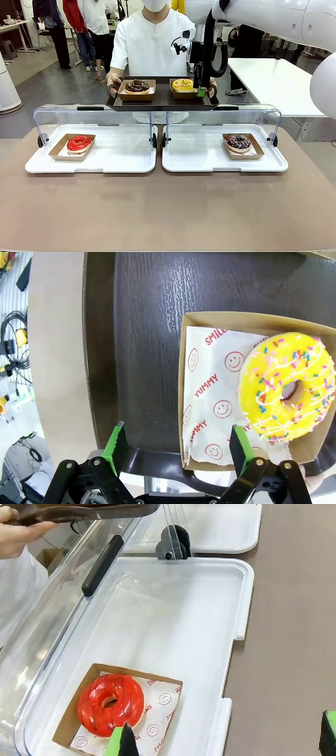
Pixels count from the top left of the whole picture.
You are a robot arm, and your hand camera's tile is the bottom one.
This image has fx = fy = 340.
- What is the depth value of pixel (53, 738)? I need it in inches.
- 16.6 inches.
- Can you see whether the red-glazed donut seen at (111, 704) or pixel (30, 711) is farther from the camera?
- The red-glazed donut seen at (111, 704).
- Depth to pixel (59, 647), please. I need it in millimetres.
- 314 millimetres.
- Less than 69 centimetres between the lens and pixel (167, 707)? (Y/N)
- Y.
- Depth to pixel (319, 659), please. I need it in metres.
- 0.456 metres.
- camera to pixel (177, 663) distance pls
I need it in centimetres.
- 49.8 centimetres.
